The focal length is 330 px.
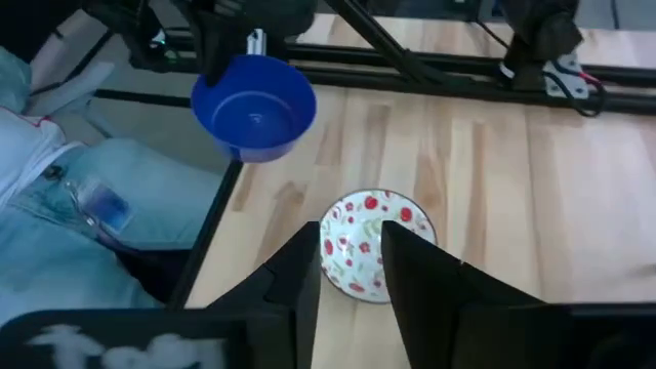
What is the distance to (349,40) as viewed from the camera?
56.4cm

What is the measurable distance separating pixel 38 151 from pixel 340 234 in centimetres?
66.3

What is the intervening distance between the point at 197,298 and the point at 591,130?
21.34 inches

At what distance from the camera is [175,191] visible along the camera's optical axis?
0.634 meters

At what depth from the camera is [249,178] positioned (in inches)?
17.69

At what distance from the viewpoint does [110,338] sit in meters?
0.035

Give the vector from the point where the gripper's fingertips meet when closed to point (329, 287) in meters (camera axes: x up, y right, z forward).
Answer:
(-0.095, -0.007, 0.256)

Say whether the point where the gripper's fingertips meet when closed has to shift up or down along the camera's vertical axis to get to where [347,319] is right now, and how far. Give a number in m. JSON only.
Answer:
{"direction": "down", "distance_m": 0.122}

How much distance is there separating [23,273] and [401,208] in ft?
2.038

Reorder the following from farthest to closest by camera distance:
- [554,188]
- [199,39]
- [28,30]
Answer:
[28,30]
[554,188]
[199,39]

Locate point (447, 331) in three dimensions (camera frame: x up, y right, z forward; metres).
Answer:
(-0.028, 0.023, 0.062)

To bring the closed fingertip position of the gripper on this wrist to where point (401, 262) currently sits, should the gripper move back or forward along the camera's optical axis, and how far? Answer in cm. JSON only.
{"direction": "back", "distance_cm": 2.4}

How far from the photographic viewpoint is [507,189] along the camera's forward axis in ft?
1.338

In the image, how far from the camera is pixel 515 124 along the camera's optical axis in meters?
0.457

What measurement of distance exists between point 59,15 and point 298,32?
2.872m

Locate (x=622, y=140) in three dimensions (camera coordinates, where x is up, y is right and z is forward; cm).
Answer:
(5.7, 38.6, 42.8)

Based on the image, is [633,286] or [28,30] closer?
[633,286]

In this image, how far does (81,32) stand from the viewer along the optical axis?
2242 mm

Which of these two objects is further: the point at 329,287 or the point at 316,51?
the point at 316,51

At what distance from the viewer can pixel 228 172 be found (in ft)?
1.502

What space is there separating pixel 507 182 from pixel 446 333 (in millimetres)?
405

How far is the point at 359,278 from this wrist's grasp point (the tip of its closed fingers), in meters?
0.262

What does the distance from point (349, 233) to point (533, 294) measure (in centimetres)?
20.2

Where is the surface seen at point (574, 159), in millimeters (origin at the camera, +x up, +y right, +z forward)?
(32, 317, 420)

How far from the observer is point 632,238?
1.190ft

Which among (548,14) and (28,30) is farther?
(28,30)

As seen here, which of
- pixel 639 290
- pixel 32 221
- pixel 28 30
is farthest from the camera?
pixel 28 30
